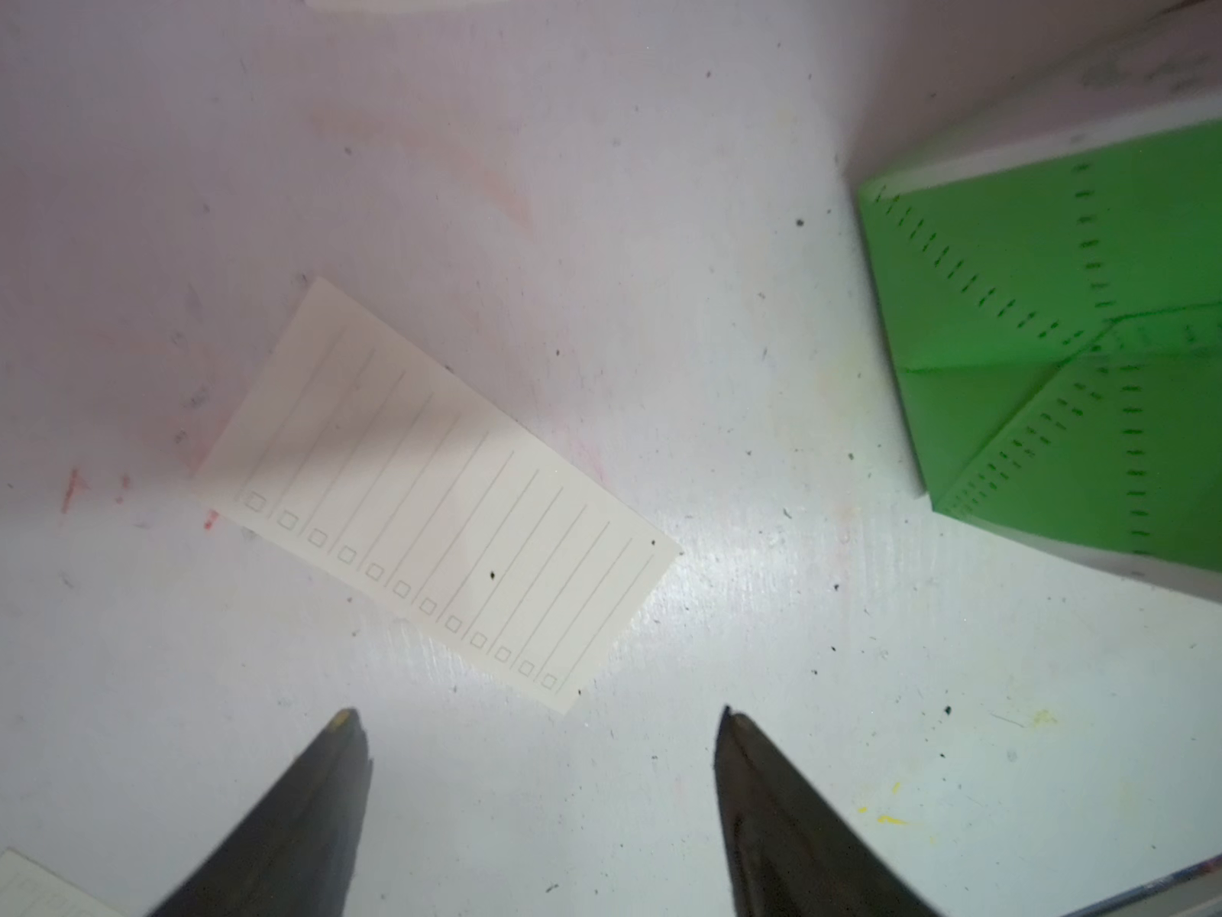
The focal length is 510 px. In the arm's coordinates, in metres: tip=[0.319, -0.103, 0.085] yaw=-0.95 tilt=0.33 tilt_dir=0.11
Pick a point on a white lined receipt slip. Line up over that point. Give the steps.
White lined receipt slip: pixel (367, 463)
Going straight down, the gripper lands at: (498, 572)
Error right in the picture ≈ -0.039 m
Error up in the picture ≈ 0.037 m
Picture right, in the arm's axes = (cos(yaw), sin(yaw)) = (cos(-0.95), sin(-0.95)) = (0.582, -0.813)
Picture up, in the arm's axes = (-sin(yaw), cos(yaw)) = (0.813, 0.582)
Move = error right × picture right + error up × picture up = -0.039 × (0.582, -0.813) + 0.037 × (0.813, 0.582) = (0.007, 0.053) m
Target = tip + move = (0.319, -0.103) + (0.007, 0.053) = (0.326, -0.050) m
Length of the move = √(0.007² + 0.053²) = 0.053 m
Lined up already (within 0.02 m)? 0.053 ≥ 0.02, so no
